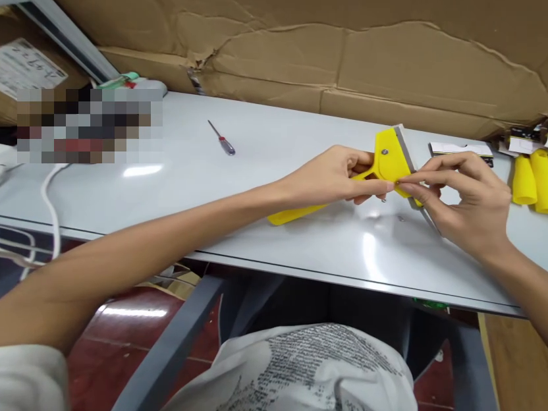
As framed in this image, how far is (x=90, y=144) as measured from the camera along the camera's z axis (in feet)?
1.437

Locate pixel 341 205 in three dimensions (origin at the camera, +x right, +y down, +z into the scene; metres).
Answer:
(0.097, -0.001, 0.289)

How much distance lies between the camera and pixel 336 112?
1.294 feet

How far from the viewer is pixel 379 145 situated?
18.2cm

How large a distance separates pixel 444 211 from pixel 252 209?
0.181 m

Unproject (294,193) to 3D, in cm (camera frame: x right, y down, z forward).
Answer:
(1.9, -1.5, 19.4)

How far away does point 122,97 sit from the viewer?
1.400ft

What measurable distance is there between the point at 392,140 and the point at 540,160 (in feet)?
1.118

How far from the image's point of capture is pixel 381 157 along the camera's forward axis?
186 millimetres

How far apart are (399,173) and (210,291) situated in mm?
452

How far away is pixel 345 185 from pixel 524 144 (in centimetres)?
39.3

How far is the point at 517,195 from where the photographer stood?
0.237 m

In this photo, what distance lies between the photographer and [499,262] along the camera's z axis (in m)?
0.154

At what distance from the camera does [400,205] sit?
0.273 meters

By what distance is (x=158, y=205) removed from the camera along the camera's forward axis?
36.0cm

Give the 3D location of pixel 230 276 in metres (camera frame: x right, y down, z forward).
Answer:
(-0.101, 0.244, 0.633)
